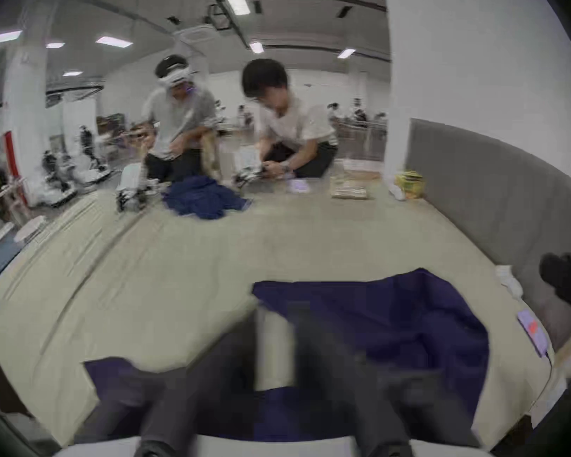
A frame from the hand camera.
The camera is separated from pixel <232, 316> by 33.0 cm.
From where the picture was taken, pixel <243, 284> is about 39.9 cm away.
Of pixel <235, 60> and pixel <169, 100>, the more remote from the camera is pixel <235, 60>.
As the crow flies, pixel <243, 284> to pixel <273, 205> is 38.6 cm.
The camera depth at pixel <273, 205> is 72.5 cm.
From where the picture was taken, pixel <296, 173> is about 103.5 cm away.
The vector from pixel <235, 60> to pixel <169, 100> has a length of 790.5 cm.
Measured in 3D, the distance from pixel <226, 212> to pixel <232, 316> is 41.1 cm.
